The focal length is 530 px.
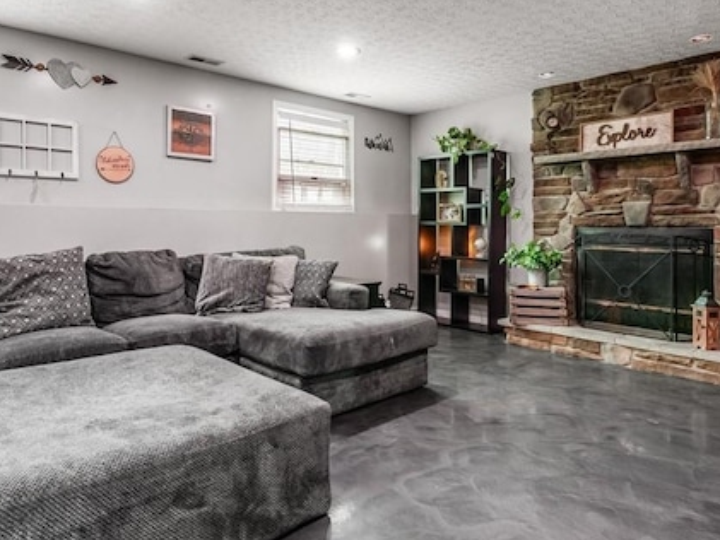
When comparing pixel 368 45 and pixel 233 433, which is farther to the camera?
pixel 368 45

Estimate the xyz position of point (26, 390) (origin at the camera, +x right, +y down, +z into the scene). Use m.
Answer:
(-1.25, 0.45, 1.94)

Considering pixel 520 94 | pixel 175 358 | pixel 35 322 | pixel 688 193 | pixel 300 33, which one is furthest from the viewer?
pixel 520 94

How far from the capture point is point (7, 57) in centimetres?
342

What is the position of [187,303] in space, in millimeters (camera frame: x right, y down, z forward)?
(-1269, 243, 3818)

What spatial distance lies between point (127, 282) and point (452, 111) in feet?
13.1

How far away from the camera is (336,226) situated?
18.0 ft

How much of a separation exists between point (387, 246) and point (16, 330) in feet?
12.9

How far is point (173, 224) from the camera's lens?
423cm

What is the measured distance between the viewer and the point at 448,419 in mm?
3003

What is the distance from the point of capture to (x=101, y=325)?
10.9 ft

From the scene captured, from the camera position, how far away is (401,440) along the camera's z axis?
2.71 meters

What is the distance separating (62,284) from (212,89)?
7.22ft

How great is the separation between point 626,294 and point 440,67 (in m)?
2.54

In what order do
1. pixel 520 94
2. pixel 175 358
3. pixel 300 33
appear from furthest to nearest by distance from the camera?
pixel 520 94 → pixel 300 33 → pixel 175 358

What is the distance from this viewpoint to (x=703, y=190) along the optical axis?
423 cm

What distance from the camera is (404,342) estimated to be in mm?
3364

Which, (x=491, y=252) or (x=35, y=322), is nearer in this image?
(x=35, y=322)

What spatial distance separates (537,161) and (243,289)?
120 inches

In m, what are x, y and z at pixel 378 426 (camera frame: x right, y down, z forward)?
(0.10, 0.85, 2.90)

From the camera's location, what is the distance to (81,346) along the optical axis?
108 inches

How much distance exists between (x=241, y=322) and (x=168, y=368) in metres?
1.14
